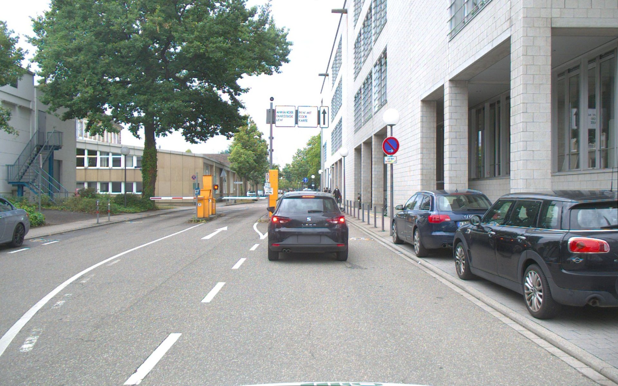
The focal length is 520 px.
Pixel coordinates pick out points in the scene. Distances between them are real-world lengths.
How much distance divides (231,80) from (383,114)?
11912 millimetres

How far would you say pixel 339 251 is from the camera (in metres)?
10.5

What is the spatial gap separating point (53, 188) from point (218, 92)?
14477 mm

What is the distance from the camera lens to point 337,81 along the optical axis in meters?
60.8

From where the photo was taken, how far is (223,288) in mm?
8148

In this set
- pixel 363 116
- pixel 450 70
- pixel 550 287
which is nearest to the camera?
pixel 550 287

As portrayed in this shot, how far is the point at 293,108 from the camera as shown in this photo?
26.6 meters

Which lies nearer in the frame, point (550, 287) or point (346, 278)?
point (550, 287)

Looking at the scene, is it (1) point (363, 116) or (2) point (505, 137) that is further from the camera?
(1) point (363, 116)

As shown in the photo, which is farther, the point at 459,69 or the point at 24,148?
the point at 24,148

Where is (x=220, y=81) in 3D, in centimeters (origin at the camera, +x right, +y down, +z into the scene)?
(-633, -702, 3536)

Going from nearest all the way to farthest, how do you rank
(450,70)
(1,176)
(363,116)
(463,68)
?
1. (463,68)
2. (450,70)
3. (1,176)
4. (363,116)

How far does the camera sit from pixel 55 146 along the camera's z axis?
37118 mm

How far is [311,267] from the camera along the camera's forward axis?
10.3 metres

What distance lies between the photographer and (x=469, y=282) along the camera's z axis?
858 centimetres

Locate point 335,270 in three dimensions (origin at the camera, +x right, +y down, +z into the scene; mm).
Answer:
(425, 1488, 10060)

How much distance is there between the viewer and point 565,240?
5.81m

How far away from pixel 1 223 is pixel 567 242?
1311 cm

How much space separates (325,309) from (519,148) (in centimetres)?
709

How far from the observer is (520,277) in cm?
672

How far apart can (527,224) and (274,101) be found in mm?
20839

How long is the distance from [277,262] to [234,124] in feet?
90.2

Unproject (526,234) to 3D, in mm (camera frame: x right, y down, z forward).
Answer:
(2675, 539, 6536)
